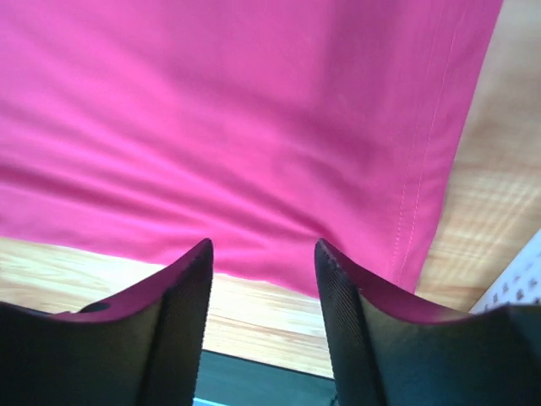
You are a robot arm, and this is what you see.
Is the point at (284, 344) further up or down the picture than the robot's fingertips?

down

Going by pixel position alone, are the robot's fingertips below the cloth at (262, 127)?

yes

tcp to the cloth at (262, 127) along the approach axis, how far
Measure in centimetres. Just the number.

6.2

